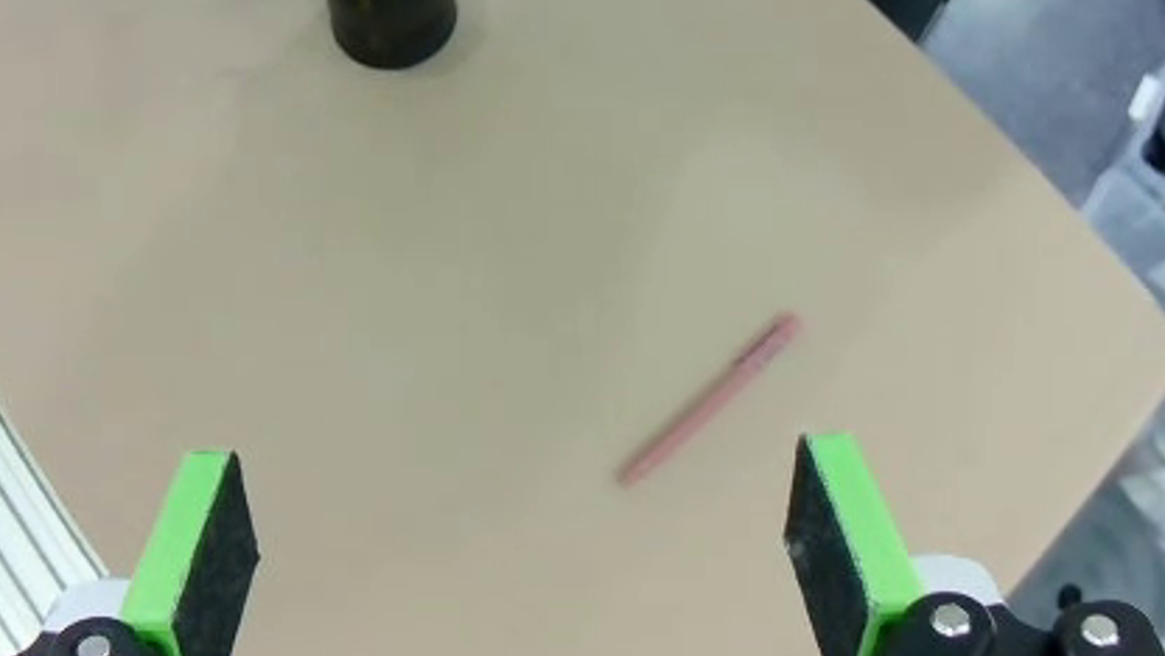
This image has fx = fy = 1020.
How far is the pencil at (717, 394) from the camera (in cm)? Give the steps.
Actual span ≈ 13.9 cm
Endpoints: (625, 485), (795, 318)
Apparent span = √((795 - 625)² + (485 - 318)²) = 238 px
Distance from the camera = focal length · actual span / apparent span = 1020 · 13.9 / 238 = 59.6 cm
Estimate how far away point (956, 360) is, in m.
0.57
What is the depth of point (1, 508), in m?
0.67
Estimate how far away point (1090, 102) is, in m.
1.64
